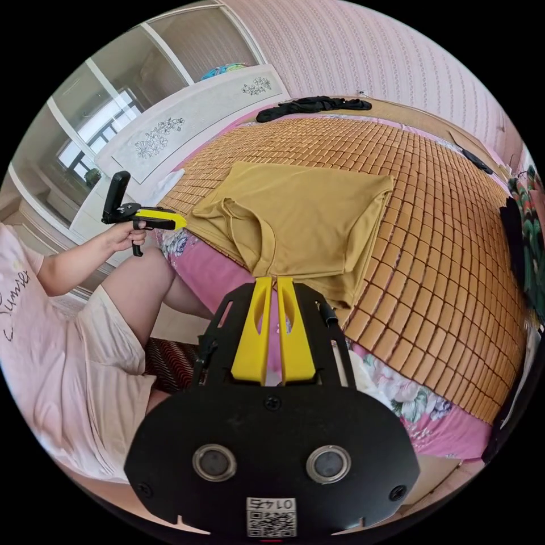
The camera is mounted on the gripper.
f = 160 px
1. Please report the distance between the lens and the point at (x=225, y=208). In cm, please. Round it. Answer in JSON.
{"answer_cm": 36}
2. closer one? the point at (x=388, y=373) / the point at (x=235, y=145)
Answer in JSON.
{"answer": "point at (x=388, y=373)"}
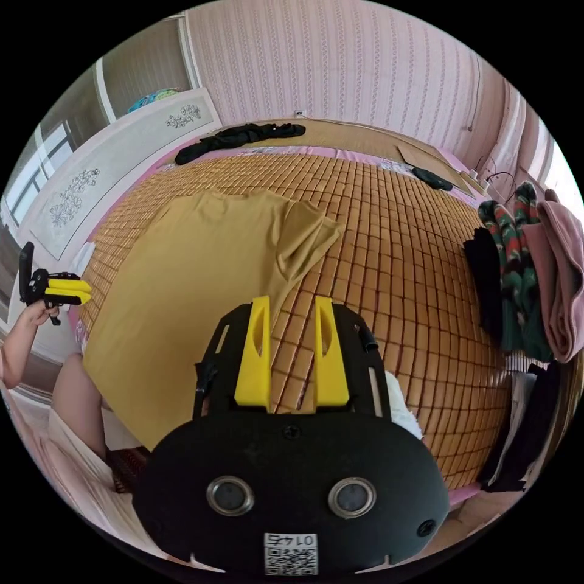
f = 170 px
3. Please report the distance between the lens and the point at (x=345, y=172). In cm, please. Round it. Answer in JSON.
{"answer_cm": 44}
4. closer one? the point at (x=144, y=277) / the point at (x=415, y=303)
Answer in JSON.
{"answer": "point at (x=415, y=303)"}
